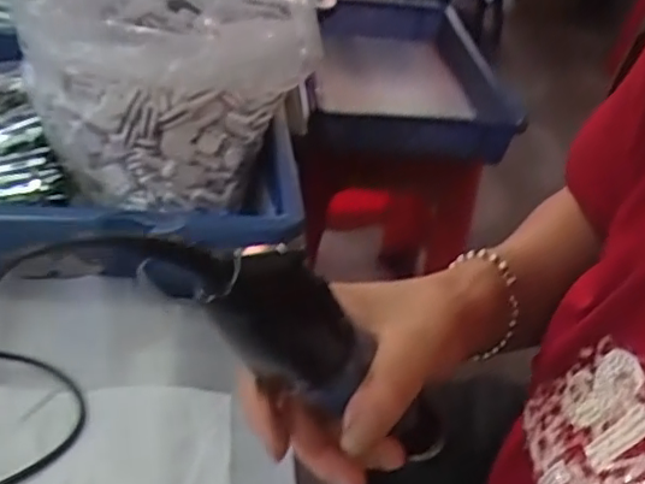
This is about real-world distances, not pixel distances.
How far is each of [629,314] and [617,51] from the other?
92.10 inches

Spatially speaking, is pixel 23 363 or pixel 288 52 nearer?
pixel 23 363

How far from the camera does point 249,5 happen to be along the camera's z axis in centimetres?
53.6

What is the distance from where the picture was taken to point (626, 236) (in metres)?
0.32

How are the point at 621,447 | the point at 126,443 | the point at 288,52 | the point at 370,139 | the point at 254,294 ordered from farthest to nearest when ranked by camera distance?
the point at 370,139
the point at 288,52
the point at 126,443
the point at 621,447
the point at 254,294

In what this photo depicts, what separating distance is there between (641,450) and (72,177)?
0.41 meters

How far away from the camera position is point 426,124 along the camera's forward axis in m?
0.94

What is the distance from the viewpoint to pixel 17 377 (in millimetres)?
409

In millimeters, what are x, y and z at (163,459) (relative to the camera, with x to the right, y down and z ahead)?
(-88, 119, 380)

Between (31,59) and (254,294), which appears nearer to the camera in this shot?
(254,294)

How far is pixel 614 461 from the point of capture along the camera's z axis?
0.30 m

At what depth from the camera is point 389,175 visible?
37.74 inches

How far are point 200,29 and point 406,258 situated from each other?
92.7cm

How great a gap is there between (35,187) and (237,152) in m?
0.15

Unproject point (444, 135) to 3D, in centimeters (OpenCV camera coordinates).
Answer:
(16.7, -14.6, 96.4)

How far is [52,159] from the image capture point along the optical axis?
525mm

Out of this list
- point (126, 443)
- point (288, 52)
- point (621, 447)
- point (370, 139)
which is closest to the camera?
point (621, 447)

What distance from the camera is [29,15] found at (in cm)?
47.4

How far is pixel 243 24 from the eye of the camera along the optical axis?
0.54 meters

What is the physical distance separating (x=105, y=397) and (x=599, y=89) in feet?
8.80

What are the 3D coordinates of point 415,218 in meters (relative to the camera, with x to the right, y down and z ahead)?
(0.184, -0.047, 1.388)

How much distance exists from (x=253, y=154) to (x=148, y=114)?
0.279 feet

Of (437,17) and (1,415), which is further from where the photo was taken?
(437,17)
